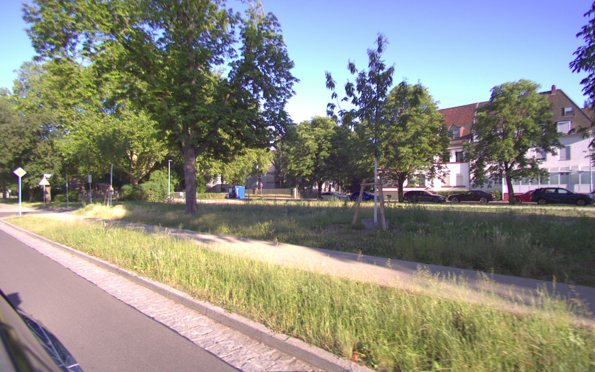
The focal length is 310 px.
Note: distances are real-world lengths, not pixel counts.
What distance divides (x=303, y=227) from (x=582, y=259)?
6.51 metres

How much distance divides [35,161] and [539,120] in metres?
51.4

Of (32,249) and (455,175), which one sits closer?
(32,249)

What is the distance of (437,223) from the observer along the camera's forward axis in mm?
9213

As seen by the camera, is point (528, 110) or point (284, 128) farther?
point (528, 110)

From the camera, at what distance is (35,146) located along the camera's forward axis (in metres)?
34.8

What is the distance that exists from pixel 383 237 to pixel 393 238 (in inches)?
9.7

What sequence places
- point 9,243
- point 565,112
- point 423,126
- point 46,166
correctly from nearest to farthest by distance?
point 9,243
point 423,126
point 46,166
point 565,112

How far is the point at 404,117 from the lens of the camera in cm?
868

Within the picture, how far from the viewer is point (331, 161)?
42153mm

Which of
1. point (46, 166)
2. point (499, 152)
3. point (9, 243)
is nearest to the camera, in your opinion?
point (9, 243)

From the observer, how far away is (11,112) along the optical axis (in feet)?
98.0

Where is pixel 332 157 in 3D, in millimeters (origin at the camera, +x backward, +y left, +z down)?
(-39374, -5087, -3382)

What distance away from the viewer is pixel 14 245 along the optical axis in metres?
9.61

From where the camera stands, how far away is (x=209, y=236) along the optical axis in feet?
32.2

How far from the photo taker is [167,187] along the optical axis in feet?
146

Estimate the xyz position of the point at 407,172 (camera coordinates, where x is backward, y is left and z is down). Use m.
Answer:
(-29.43, -10.94, -1.16)

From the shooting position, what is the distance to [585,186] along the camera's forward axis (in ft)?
110

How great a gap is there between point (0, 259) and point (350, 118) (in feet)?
31.0

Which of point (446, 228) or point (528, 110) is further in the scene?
point (528, 110)

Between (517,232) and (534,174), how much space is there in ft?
71.8

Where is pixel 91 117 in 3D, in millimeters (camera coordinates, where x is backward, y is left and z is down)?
(-35674, 23265, -7619)

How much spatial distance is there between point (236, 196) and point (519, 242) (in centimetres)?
6060
